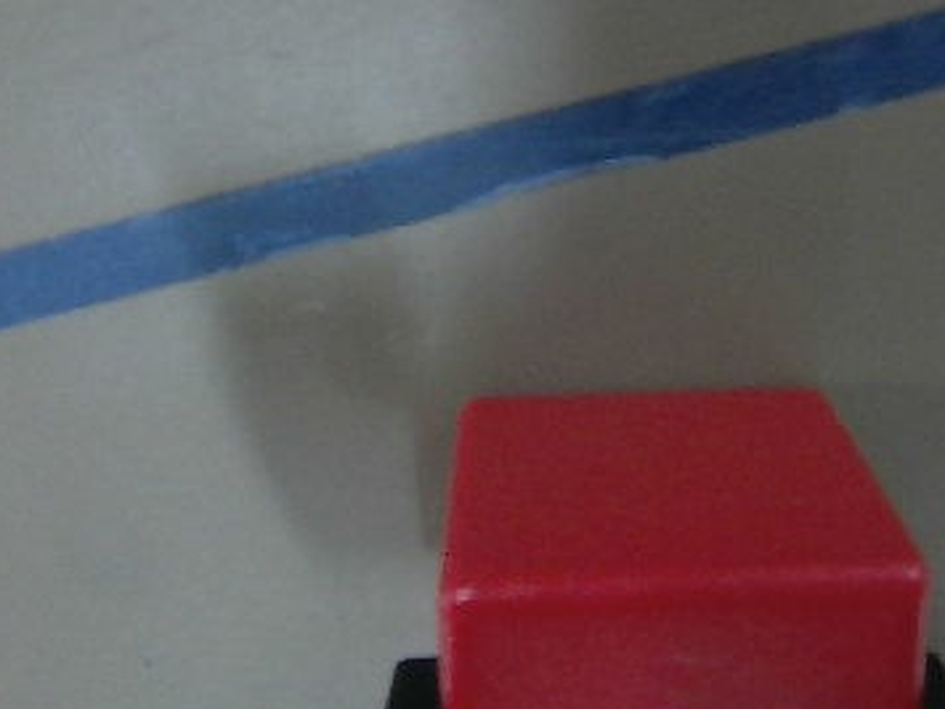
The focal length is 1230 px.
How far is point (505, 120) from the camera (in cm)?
15.8
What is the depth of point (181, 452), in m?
0.169
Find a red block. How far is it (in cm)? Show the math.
Pixel: (683, 593)
Edge pixels: (441, 651), (919, 651)
Span in pixels = 919 − 441 = 478 px
True span ≈ 5.0 cm
Distance from the camera = focal length × true span / span in pixels = 1230 × 5.0 / 478 = 12.9 cm
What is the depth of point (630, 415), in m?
0.163
